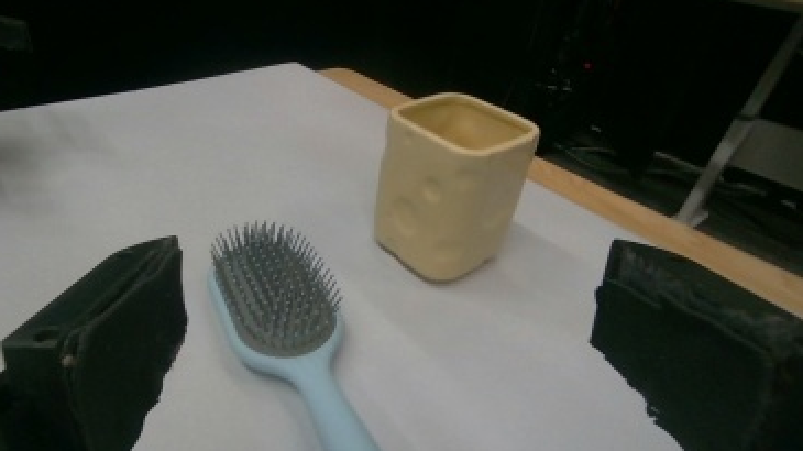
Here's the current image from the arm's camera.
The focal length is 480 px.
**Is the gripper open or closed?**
The gripper is open.

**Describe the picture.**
A light blue hairbrush with grey bristles lies near a pale yellow, squarish cup on a white-topped table, with dark gripper fingers at either side.

**Looking at the picture, what's the actual width of the cup at column 452, row 179?**
Approximately 3.9 inches.

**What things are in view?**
Hairbrush, yellow cup, table, gripper fingers

